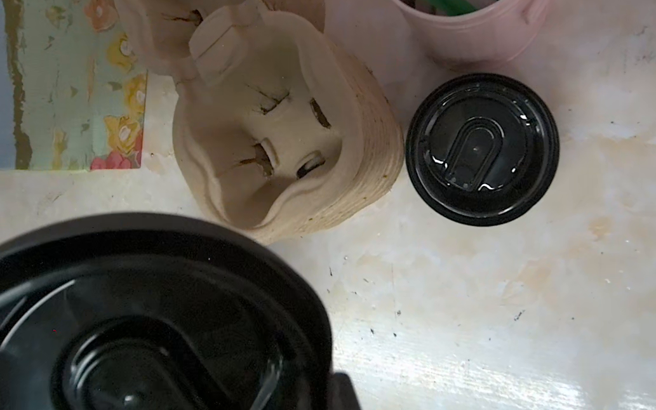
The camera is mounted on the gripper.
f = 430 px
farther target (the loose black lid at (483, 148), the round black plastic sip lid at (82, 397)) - The loose black lid
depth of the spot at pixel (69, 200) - 47.0cm
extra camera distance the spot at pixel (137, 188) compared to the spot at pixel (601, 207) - 15.2cm
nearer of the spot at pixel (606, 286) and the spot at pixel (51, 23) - The spot at pixel (606, 286)
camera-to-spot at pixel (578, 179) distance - 27.9cm
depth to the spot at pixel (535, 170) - 26.3cm
